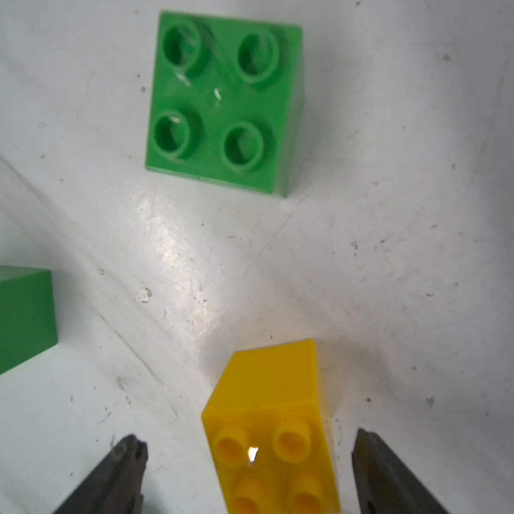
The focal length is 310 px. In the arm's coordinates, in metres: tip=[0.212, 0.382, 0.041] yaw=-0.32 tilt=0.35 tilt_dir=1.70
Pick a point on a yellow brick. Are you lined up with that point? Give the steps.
Yellow brick: at (272, 430)
Where the gripper would land: (250, 453)
Offset right in the image ≈ 0.008 m
Offset up in the image ≈ 0.016 m
Image right, in the arm's axes = (cos(yaw), sin(yaw)) = (cos(-0.32), sin(-0.32)) = (0.949, -0.315)
Image up, in the arm's axes = (-sin(yaw), cos(yaw)) = (0.315, 0.949)
Move = offset right × image right + offset up × image up = 0.008 × (0.949, -0.315) + 0.016 × (0.315, 0.949) = (0.013, 0.013) m
Target = tip + move = (0.212, 0.382) + (0.013, 0.013) = (0.225, 0.395) m
Distance to move = √(0.013² + 0.013²) = 0.018 m
Lined up (within 0.02 m)? 0.018 < 0.02, so yes
